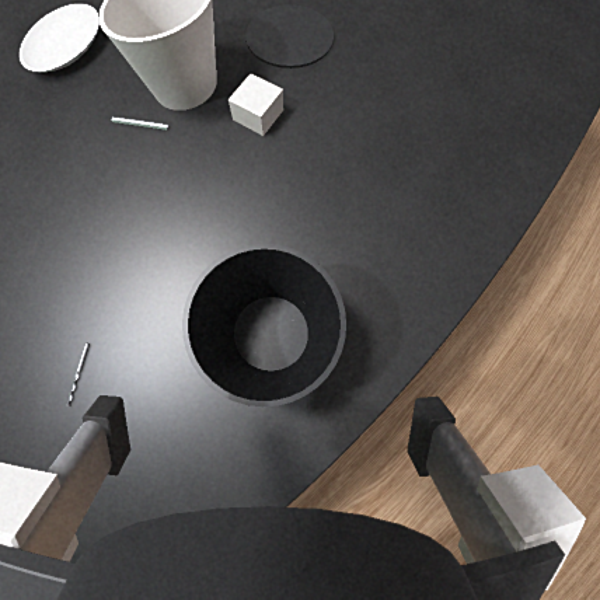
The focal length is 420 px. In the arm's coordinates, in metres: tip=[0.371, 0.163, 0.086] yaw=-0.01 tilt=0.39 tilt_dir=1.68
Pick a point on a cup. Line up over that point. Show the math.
Cup: pixel (264, 325)
Where the gripper would land: (279, 393)
Offset right in the picture ≈ -0.011 m
Offset up in the picture ≈ 0.050 m
Picture right, in the arm's axes = (cos(yaw), sin(yaw)) = (cos(-0.01), sin(-0.01)) = (1.000, -0.010)
Picture up, in the arm's axes = (-sin(yaw), cos(yaw)) = (0.010, 1.000)
Move = offset right · picture right + offset up · picture up = -0.011 · (1.000, -0.010) + 0.050 · (0.010, 1.000) = (-0.010, 0.050) m
Target = tip + move = (0.371, 0.163) + (-0.010, 0.050) = (0.361, 0.213) m
Distance to move = √((-0.010)² + 0.050²) = 0.051 m
Lined up before the move (within 0.02 m)? 0.051 ≥ 0.02, so no
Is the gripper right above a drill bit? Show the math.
Drill bit: pixel (77, 372)
Where the gripper would land: (279, 393)
Offset right in the picture ≈ -0.161 m
Offset up in the picture ≈ 0.008 m
Picture right, in the arm's axes = (cos(yaw), sin(yaw)) = (cos(-0.01), sin(-0.01)) = (1.000, -0.010)
Picture up, in the arm's axes = (-sin(yaw), cos(yaw)) = (0.010, 1.000)
Move = offset right · picture right + offset up · picture up = -0.161 · (1.000, -0.010) + 0.008 · (0.010, 1.000) = (-0.161, 0.010) m
Target = tip + move = (0.371, 0.163) + (-0.161, 0.010) = (0.210, 0.173) m
Distance to move = √((-0.161)² + 0.010²) = 0.161 m
Lined up (within 0.02 m)? 0.161 ≥ 0.02, so no
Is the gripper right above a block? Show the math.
Block: pixel (257, 104)
Where the gripper would land: (279, 393)
Offset right in the picture ≈ -0.017 m
Offset up in the picture ≈ 0.220 m
Picture right, in the arm's axes = (cos(yaw), sin(yaw)) = (cos(-0.01), sin(-0.01)) = (1.000, -0.010)
Picture up, in the arm's axes = (-sin(yaw), cos(yaw)) = (0.010, 1.000)
Move = offset right · picture right + offset up · picture up = -0.017 · (1.000, -0.010) + 0.220 · (0.010, 1.000) = (-0.015, 0.220) m
Target = tip + move = (0.371, 0.163) + (-0.015, 0.220) = (0.356, 0.383) m
Distance to move = √((-0.015)² + 0.220²) = 0.221 m
Lined up (within 0.02 m)? 0.221 ≥ 0.02, so no
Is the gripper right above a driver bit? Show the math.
Driver bit: pixel (140, 124)
Where the gripper would land: (279, 393)
Offset right in the picture ≈ -0.123 m
Offset up in the picture ≈ 0.225 m
Picture right, in the arm's axes = (cos(yaw), sin(yaw)) = (cos(-0.01), sin(-0.01)) = (1.000, -0.010)
Picture up, in the arm's axes = (-sin(yaw), cos(yaw)) = (0.010, 1.000)
Move = offset right · picture right + offset up · picture up = -0.123 · (1.000, -0.010) + 0.225 · (0.010, 1.000) = (-0.121, 0.226) m
Target = tip + move = (0.371, 0.163) + (-0.121, 0.226) = (0.250, 0.389) m
Distance to move = √((-0.121)² + 0.226²) = 0.256 m
Lined up (within 0.02 m)? 0.256 ≥ 0.02, so no
